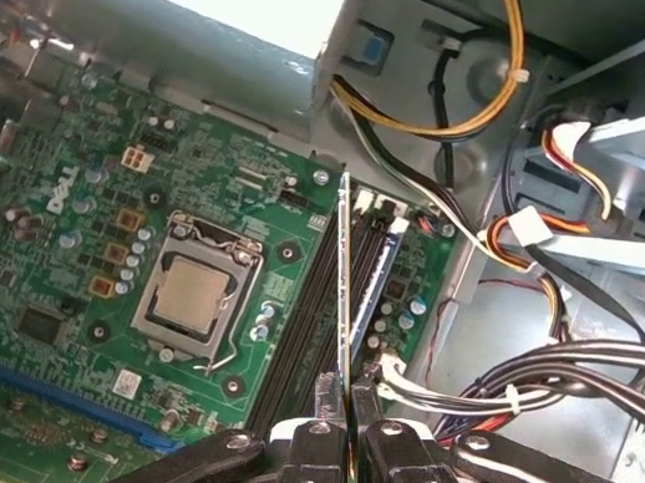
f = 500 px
depth of the CPU socket
Use centimeters. Use a full sentence.
The camera's distance to the CPU socket comes out to 25.1 centimeters.
The CPU socket: how wide in centimeters? Use a full sentence.
A gripper closing on the CPU socket needs an opening of about 5.0 centimeters.
